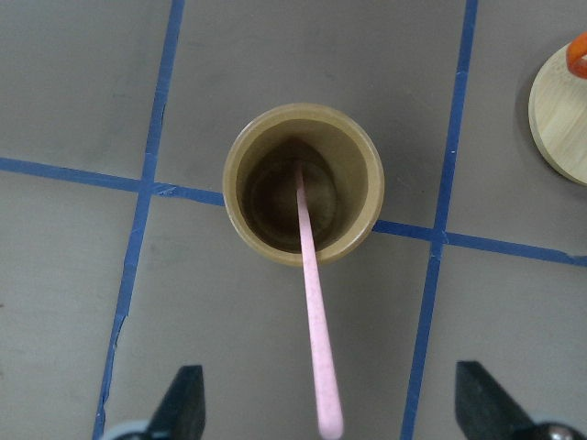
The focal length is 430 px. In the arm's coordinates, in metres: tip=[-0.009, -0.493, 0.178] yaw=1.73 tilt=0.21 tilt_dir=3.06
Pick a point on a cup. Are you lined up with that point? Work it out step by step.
Cup: at (315, 135)
Spot straight below the gripper: (326, 373)
Gap right in the image ≈ 0.005 m (measured in the arm's xy plane; from this camera angle, the point appears left of the landing spot)
Gap up in the image ≈ 0.115 m
Image right, in the arm's axes = (cos(yaw), sin(yaw)) = (cos(1.73), sin(1.73)) = (-0.159, 0.987)
Image up, in the arm's axes = (-sin(yaw), cos(yaw)) = (-0.987, -0.159)
Move = gap right * image right + gap up * image up = 0.005 * (-0.159, 0.987) + 0.115 * (-0.987, -0.159) = (-0.114, -0.013) m
New position = tip + move = (-0.009, -0.493) + (-0.114, -0.013) = (-0.123, -0.506) m
Distance to move = sqrt((-0.114)^2 + (-0.013)^2) = 0.115 m
Lined up (within 0.02 m)? 0.115 >= 0.02, so no
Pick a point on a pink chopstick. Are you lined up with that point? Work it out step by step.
Pink chopstick: at (331, 425)
Spot straight below the gripper: (326, 373)
Gap right in the image ≈ -0.002 m
Gap up in the image ≈ -0.008 m
Image right, in the arm's axes = (cos(yaw), sin(yaw)) = (cos(1.73), sin(1.73)) = (-0.159, 0.987)
Image up, in the arm's axes = (-sin(yaw), cos(yaw)) = (-0.987, -0.159)
Move = gap right * image right + gap up * image up = -0.002 * (-0.159, 0.987) + (-0.008) * (-0.987, -0.159) = (0.008, -0.001) m
New position = tip + move = (-0.009, -0.493) + (0.008, -0.001) = (-0.001, -0.494) m
Distance to move = sqrt(0.008^2 + (-0.001)^2) = 0.008 m
Lined up (within 0.02 m)? 0.008 < 0.02, so yes
